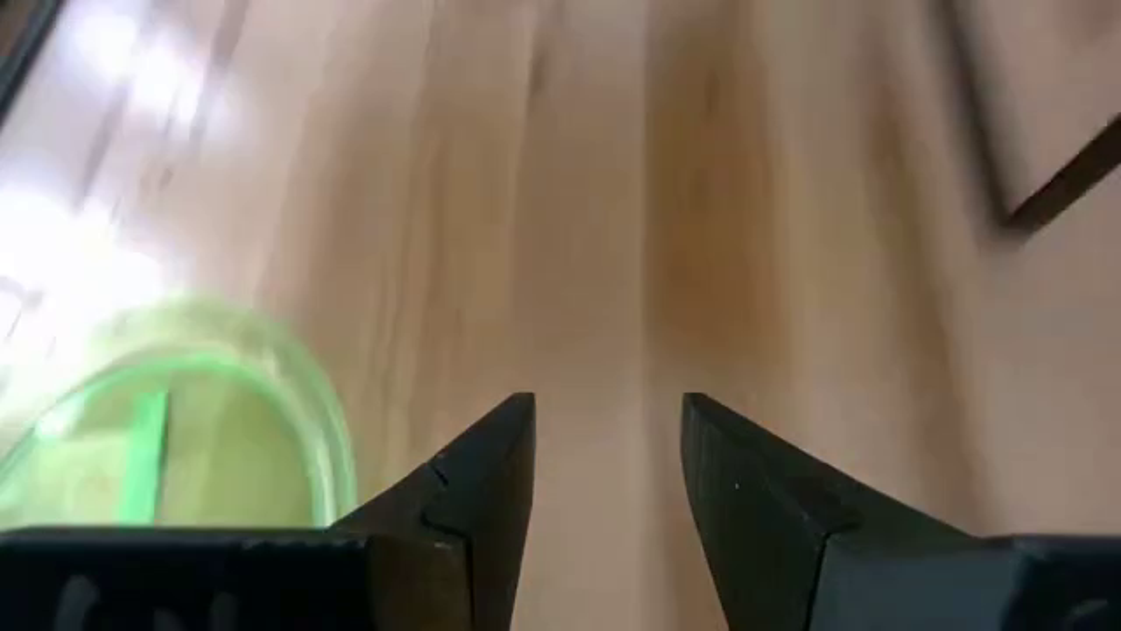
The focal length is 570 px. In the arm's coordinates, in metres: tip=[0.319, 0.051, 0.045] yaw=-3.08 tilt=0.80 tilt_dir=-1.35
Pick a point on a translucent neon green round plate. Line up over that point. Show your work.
Translucent neon green round plate: at (184, 428)
Where the gripper would land: (635, 476)
Gap right in the picture ≈ -0.152 m
Gap up in the picture ≈ 0.018 m
Picture right, in the arm's axes = (cos(yaw), sin(yaw)) = (cos(-3.08), sin(-3.08)) = (-0.998, -0.062)
Picture up, in the arm's axes = (-sin(yaw), cos(yaw)) = (0.062, -0.998)
Move = gap right × picture right + gap up × picture up = -0.152 × (-0.998, -0.062) + 0.018 × (0.062, -0.998) = (0.153, -0.009) m
Target = tip + move = (0.319, 0.051) + (0.153, -0.009) = (0.472, 0.042) m
Distance to move = √(0.153² + (-0.009)²) = 0.153 m
Lined up to begin with (within 0.02 m)? 0.153 ≥ 0.02, so no
